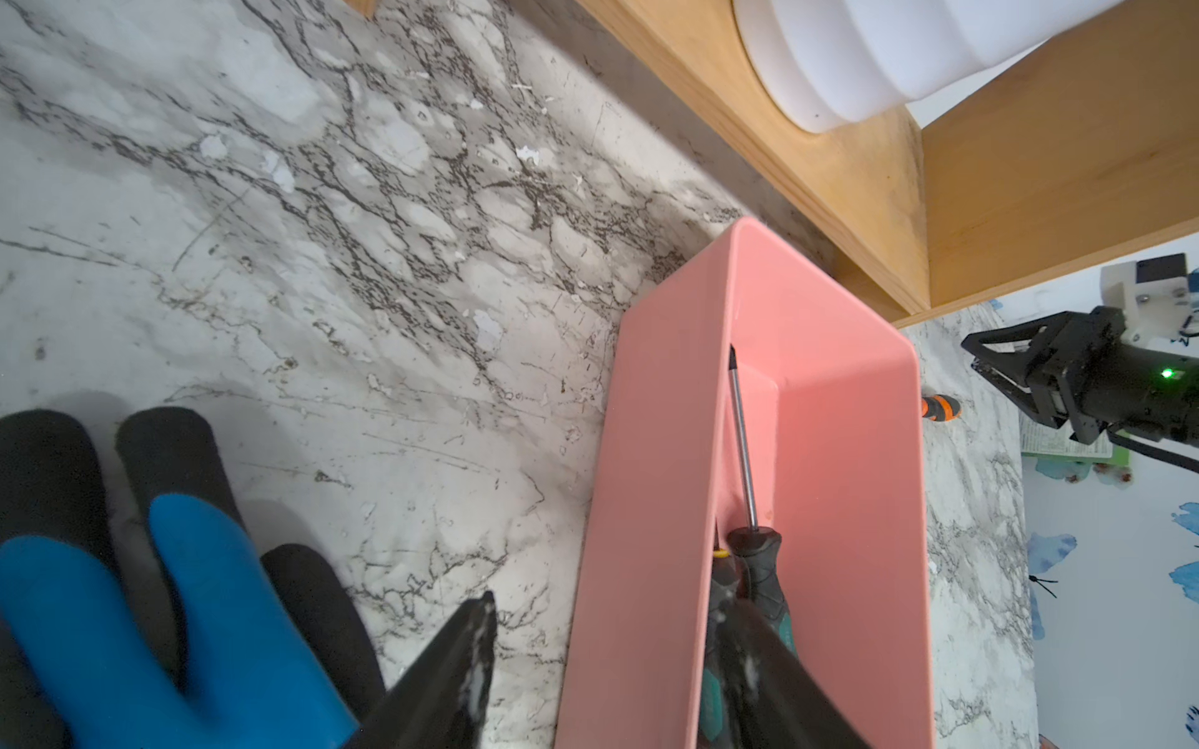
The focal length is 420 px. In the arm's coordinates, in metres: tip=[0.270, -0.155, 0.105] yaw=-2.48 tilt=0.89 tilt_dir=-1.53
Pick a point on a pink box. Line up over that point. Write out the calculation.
Pink box: pixel (830, 376)
Where the gripper would land: (468, 557)
Gap right in the picture ≈ 0.197 m
Gap up in the picture ≈ 0.086 m
Picture right, in the arm's axes = (cos(yaw), sin(yaw)) = (cos(-2.48), sin(-2.48)) = (-0.789, -0.614)
Picture up, in the arm's axes = (-sin(yaw), cos(yaw)) = (0.614, -0.789)
Move = gap right × picture right + gap up × picture up = 0.197 × (-0.789, -0.614) + 0.086 × (0.614, -0.789) = (-0.103, -0.189) m
Goal = tip + move = (0.270, -0.155) + (-0.103, -0.189) = (0.167, -0.344) m
Distance to move = √((-0.103)² + (-0.189)²) = 0.215 m
Lined up already (within 0.02 m)? 0.215 ≥ 0.02, so no
